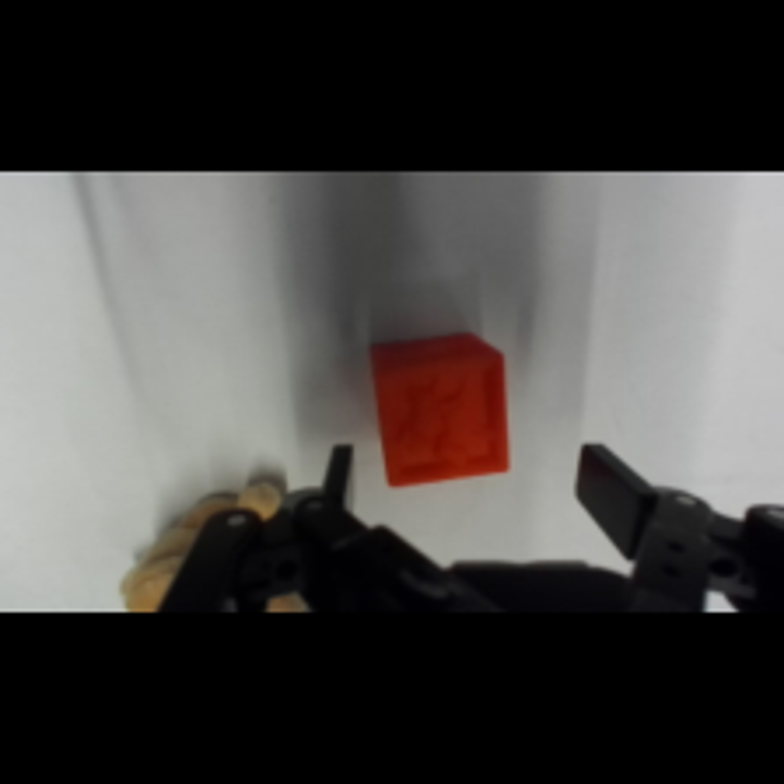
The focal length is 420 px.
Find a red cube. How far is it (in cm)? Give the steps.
Position in the image: (442, 400)
Edge pixels: (379, 417), (504, 401)
Size in the image = sqrt((504 - 379)**2 + (417 - 401)**2) = 126 px
Real size ~ 5.4 cm
Distance = focal length * real size / size in the image = 420 * 5.4 / 126 = 18.0 cm
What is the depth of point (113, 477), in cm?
22.7
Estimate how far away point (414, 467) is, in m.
0.185
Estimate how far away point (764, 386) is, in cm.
23.9
